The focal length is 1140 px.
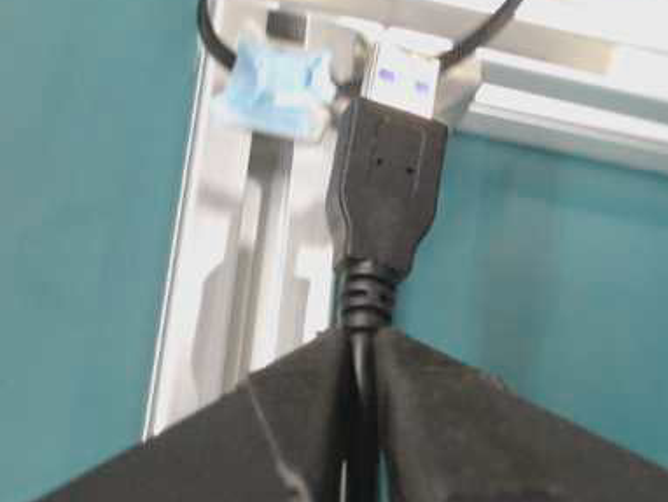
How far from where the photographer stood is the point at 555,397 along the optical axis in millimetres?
236

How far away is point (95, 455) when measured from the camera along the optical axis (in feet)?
0.679

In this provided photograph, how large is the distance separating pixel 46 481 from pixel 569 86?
131mm

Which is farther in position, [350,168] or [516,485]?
[350,168]

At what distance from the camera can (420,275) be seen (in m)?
0.240

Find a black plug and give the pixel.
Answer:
[387, 172]

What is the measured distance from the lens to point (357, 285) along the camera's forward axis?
0.159m

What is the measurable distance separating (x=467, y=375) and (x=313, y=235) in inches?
3.47

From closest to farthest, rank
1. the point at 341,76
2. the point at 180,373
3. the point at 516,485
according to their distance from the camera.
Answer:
1. the point at 516,485
2. the point at 180,373
3. the point at 341,76

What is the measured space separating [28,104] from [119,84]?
0.019 metres

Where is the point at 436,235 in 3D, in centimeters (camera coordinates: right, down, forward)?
(2.2, -0.3, 24.5)

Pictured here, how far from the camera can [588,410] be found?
0.237 m

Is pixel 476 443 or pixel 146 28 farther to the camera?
pixel 146 28

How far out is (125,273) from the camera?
224 millimetres

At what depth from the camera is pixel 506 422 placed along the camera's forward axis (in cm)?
10.3

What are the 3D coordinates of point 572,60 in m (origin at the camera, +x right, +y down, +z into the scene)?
(0.049, -0.039, 0.237)

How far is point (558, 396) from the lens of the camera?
0.775ft

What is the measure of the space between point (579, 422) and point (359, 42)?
9.0cm
